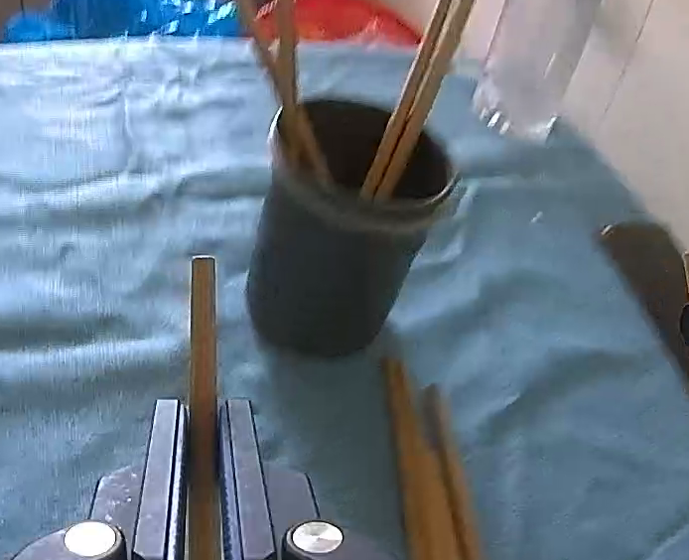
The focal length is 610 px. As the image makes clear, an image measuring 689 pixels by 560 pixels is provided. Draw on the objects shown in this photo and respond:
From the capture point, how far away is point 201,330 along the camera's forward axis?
0.13 metres

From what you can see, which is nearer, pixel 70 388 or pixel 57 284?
pixel 70 388

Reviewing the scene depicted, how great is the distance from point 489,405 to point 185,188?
0.715ft

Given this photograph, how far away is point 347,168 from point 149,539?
9.21 inches

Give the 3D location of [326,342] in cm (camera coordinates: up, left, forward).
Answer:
(-3.0, 0.8, 29.2)

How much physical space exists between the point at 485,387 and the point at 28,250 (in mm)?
255

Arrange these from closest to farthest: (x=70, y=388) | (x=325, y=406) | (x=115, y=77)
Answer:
(x=70, y=388), (x=325, y=406), (x=115, y=77)

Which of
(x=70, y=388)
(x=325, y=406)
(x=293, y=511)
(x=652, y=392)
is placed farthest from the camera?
(x=652, y=392)

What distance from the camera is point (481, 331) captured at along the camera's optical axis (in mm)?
343

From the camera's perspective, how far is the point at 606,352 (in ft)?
1.18

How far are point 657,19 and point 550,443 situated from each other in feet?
1.70

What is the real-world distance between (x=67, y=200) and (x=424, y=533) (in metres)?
0.27

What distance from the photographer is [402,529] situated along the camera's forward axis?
0.817 ft

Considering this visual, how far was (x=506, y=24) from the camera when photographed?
1.570ft

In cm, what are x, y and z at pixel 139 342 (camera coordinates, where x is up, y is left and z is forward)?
(-3.0, 9.6, 27.7)

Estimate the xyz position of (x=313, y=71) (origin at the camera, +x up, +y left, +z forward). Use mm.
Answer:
(179, 22, 508)

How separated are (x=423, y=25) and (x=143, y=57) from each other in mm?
674

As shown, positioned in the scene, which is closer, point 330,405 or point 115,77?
point 330,405

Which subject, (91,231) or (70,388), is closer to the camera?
(70,388)

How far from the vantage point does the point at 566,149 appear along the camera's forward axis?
0.53 m

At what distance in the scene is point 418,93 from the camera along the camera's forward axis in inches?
10.68

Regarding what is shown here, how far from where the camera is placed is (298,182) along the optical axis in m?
0.23

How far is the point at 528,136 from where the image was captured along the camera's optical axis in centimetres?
52.2
